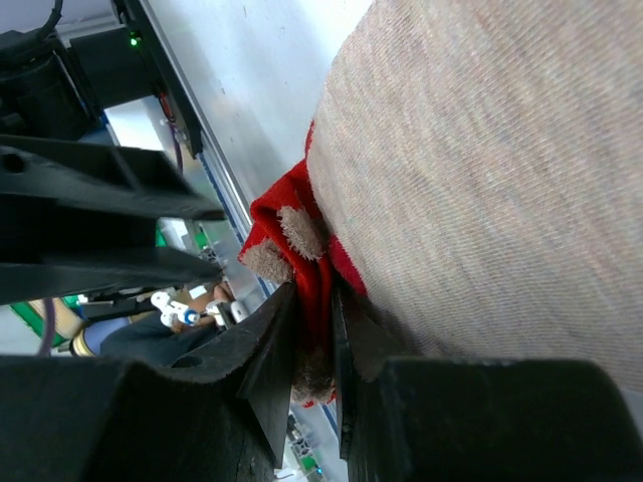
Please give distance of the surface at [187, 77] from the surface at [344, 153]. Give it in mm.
272

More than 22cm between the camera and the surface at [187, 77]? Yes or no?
Yes

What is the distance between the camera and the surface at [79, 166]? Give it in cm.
18.1

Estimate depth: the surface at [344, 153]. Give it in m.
0.099

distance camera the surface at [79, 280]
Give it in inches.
6.2

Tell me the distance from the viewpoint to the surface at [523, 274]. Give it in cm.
6.6

